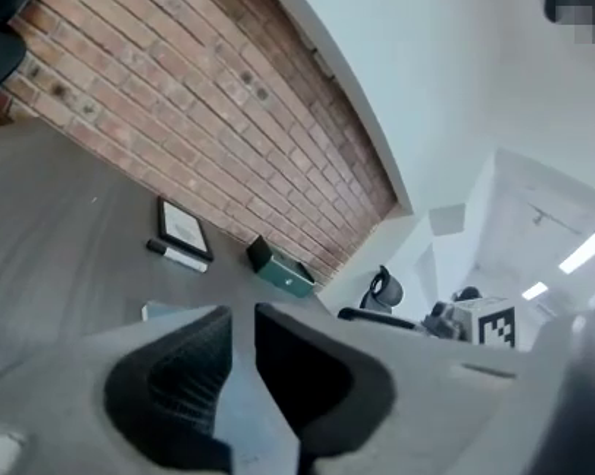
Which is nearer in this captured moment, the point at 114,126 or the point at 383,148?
the point at 114,126

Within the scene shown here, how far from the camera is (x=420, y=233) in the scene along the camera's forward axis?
1375mm

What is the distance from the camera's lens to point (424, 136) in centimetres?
92.9

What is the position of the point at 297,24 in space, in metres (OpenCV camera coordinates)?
(0.038, -0.635, 0.492)

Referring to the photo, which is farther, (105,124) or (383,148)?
(383,148)

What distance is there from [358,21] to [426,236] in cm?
133.0

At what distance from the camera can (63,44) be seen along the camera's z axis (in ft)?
0.672

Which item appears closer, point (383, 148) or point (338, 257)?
point (383, 148)

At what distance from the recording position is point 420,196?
1187 millimetres

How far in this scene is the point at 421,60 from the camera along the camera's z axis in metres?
0.681

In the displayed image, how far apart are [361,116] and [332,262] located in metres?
0.801

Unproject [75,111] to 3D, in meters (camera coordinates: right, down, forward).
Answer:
(-0.540, -0.301, 0.313)

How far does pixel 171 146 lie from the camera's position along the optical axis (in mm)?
516

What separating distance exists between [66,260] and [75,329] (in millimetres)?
98

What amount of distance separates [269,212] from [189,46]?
2.050 ft

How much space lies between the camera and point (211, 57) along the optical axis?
440mm

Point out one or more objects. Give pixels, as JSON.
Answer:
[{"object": "notebook", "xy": [253, 423]}]

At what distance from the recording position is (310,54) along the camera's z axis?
587 millimetres
